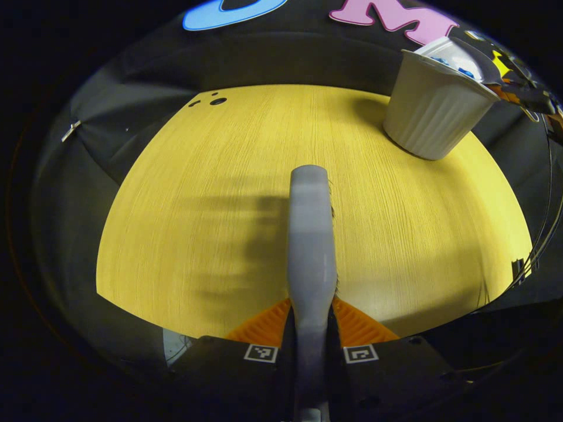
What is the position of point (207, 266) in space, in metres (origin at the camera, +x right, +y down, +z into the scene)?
(-0.107, 0.087, 0.240)

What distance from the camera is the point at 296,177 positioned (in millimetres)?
160

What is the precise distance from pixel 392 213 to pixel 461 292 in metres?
0.211

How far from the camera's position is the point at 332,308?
117 mm

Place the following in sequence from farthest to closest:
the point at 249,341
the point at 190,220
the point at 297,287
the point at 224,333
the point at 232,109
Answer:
the point at 232,109, the point at 190,220, the point at 224,333, the point at 297,287, the point at 249,341

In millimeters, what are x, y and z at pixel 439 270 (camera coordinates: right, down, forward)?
(242, 107, 201)

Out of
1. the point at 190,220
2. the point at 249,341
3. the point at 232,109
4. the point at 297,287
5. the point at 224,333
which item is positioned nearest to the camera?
the point at 249,341

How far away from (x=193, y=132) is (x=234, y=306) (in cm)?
43.9

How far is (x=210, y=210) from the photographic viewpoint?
0.284 m

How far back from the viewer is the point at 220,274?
23.4cm

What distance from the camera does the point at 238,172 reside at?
317 mm

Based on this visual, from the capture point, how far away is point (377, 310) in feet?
0.624

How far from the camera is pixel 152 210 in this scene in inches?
11.61

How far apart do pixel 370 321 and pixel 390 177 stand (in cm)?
28.7

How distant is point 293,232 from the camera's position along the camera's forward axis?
13.4cm

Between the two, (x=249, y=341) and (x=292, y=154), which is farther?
(x=292, y=154)

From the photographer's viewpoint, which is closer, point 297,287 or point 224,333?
point 297,287

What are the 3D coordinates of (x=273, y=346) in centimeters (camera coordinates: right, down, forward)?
(-0.8, 7.6, 7.1)

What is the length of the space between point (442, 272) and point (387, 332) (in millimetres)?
229

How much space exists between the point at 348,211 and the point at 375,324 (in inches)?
7.95

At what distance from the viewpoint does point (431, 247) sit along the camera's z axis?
222mm

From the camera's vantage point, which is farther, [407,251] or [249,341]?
[407,251]

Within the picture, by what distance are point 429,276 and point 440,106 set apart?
1.084 feet
